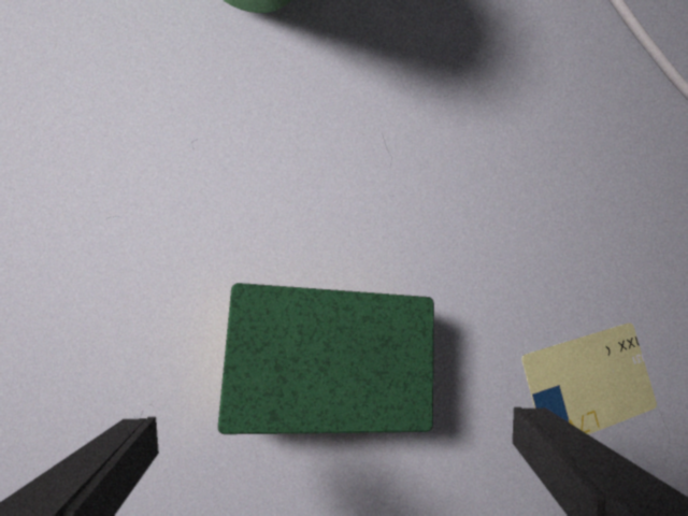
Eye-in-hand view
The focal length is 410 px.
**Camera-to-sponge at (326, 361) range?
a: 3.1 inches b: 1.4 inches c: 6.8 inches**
c

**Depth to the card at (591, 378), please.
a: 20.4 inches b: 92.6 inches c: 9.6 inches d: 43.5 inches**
c

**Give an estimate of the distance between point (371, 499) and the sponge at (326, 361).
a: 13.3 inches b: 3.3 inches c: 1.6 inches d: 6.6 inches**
b

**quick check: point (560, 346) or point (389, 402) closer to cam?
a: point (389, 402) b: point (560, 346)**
a

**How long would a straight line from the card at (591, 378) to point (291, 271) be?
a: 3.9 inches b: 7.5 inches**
b

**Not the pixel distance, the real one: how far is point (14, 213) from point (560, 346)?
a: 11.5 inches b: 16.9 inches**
a

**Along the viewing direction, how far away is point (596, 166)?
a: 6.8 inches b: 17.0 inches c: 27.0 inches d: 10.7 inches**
d

